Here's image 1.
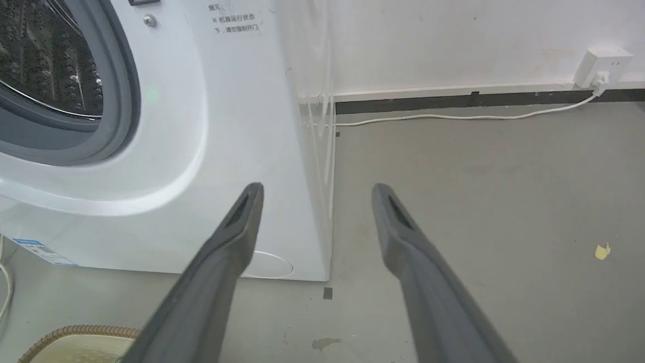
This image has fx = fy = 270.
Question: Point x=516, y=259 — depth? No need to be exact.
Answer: 0.51 m.

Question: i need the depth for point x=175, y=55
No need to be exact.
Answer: 0.21 m.

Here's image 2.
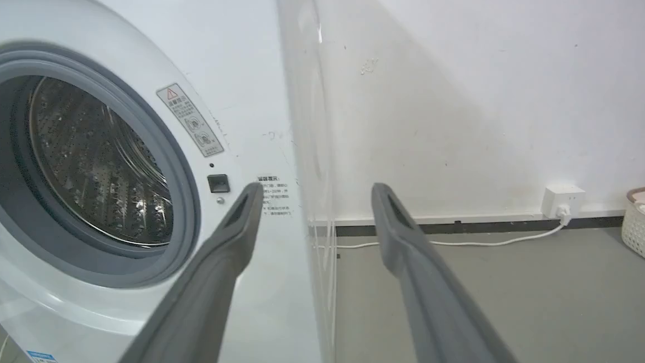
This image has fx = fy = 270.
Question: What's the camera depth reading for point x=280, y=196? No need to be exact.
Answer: 0.28 m.

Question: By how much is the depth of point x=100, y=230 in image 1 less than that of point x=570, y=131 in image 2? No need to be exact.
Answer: 0.35 m.

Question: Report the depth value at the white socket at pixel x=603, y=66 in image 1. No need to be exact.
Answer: 0.65 m.

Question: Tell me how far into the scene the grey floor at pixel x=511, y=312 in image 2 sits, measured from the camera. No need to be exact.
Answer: 0.65 m.

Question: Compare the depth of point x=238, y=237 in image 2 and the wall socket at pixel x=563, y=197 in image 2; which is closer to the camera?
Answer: Point x=238, y=237 in image 2.

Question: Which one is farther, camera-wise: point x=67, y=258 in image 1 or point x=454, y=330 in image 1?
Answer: Point x=67, y=258 in image 1.

